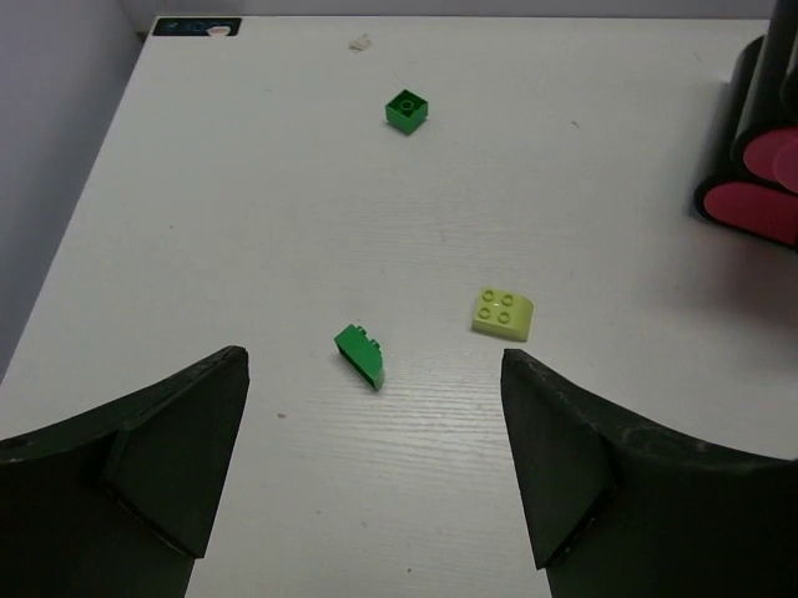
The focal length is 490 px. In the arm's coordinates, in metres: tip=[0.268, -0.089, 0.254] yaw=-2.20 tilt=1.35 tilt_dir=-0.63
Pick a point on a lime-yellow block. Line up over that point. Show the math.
Lime-yellow block: pixel (503, 312)
Spot straight below the gripper: (388, 472)
Offset right in the image ≈ 0.093 m
Offset up in the image ≈ 0.121 m
Image right, in the arm's axes = (cos(yaw), sin(yaw)) = (cos(-2.20), sin(-2.20)) = (-0.589, -0.808)
Image up, in the arm's axes = (-sin(yaw), cos(yaw)) = (0.808, -0.589)
Move = offset right * image right + offset up * image up = 0.093 * (-0.589, -0.808) + 0.121 * (0.808, -0.589) = (0.043, -0.146) m
Target = tip + move = (0.268, -0.089) + (0.043, -0.146) = (0.311, -0.235) m
Distance to move = sqrt(0.043^2 + (-0.146)^2) = 0.152 m
Lined up before moving (within 0.02 m)? 0.152 >= 0.02, so no
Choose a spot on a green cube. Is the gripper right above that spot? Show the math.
Green cube: pixel (405, 111)
Spot straight below the gripper: (388, 472)
Offset right in the image ≈ 0.016 m
Offset up in the image ≈ 0.347 m
Image right, in the arm's axes = (cos(yaw), sin(yaw)) = (cos(-2.20), sin(-2.20)) = (-0.589, -0.808)
Image up, in the arm's axes = (-sin(yaw), cos(yaw)) = (0.808, -0.589)
Move = offset right * image right + offset up * image up = 0.016 * (-0.589, -0.808) + 0.347 * (0.808, -0.589) = (0.271, -0.217) m
Target = tip + move = (0.268, -0.089) + (0.271, -0.217) = (0.539, -0.306) m
Distance to move = sqrt(0.271^2 + (-0.217)^2) = 0.347 m
Lined up (within 0.02 m)? 0.347 >= 0.02, so no
